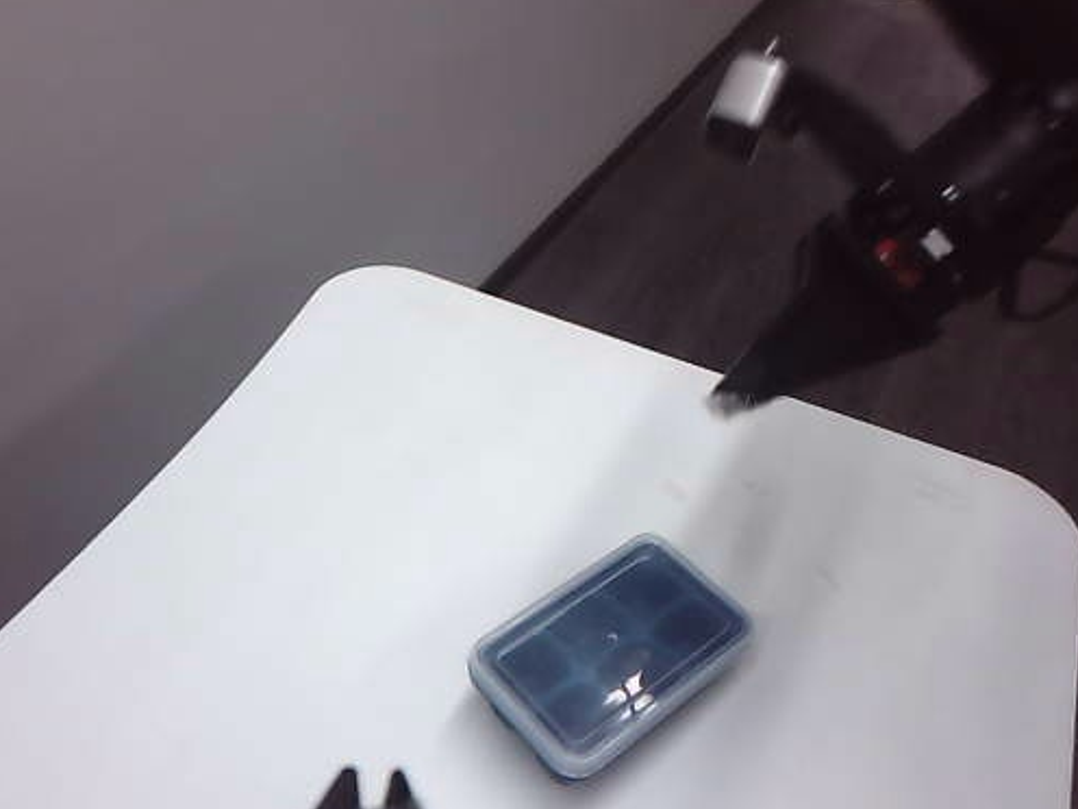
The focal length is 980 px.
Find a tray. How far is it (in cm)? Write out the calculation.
Location: (613, 653)
Edge pixels: (561, 591), (664, 718)
Size in pixels = √((664 − 561)² + (718 − 591)²) = 164 px
Real size ≈ 6.8 cm
Distance from the camera = focal length × real size ÷ size in pixels = 980 × 6.8 ÷ 164 = 40.6 cm
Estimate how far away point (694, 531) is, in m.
0.505
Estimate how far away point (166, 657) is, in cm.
43.7
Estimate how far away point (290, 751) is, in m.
0.406
